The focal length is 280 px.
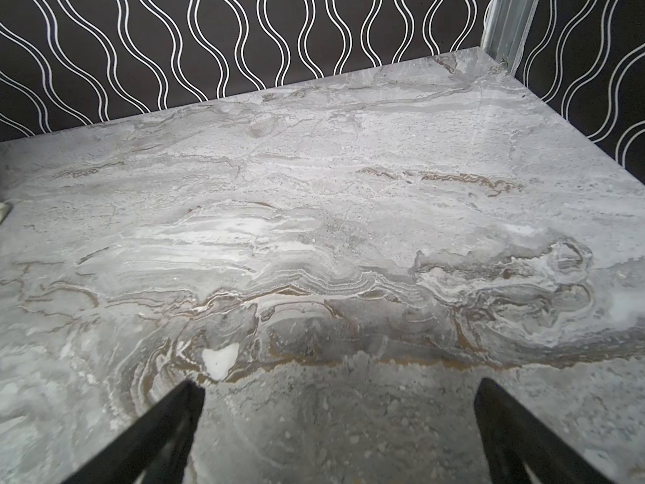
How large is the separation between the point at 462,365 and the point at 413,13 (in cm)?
40.0

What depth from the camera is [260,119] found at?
320mm

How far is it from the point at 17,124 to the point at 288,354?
0.526m

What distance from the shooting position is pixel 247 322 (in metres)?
0.170

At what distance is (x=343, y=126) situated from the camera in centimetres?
28.1

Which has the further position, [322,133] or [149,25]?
[149,25]

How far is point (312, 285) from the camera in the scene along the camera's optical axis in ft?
0.580

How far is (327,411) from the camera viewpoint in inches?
5.29

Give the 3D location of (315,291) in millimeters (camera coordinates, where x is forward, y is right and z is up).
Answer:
(174, -4, -28)

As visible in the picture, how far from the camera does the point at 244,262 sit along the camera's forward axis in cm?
19.7

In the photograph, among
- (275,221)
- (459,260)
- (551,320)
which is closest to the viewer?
(551,320)

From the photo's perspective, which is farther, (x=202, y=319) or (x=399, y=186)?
(x=399, y=186)

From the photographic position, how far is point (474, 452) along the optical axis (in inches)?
4.50

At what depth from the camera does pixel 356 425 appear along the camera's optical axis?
0.128 metres

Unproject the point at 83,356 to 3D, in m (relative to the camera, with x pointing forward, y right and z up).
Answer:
(0.175, -0.140, -0.063)

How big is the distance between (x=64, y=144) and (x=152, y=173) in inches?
6.49

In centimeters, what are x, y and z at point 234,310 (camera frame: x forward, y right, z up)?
(17.6, -5.3, -3.9)

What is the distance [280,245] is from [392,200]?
0.089 metres

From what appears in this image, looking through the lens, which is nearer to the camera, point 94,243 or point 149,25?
point 94,243

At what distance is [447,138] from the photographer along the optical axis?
24.6 centimetres

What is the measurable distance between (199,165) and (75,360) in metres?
0.172

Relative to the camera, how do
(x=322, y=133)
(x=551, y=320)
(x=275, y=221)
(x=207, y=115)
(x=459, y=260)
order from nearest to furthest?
(x=551, y=320)
(x=459, y=260)
(x=275, y=221)
(x=322, y=133)
(x=207, y=115)

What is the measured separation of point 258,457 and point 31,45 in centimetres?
51.0
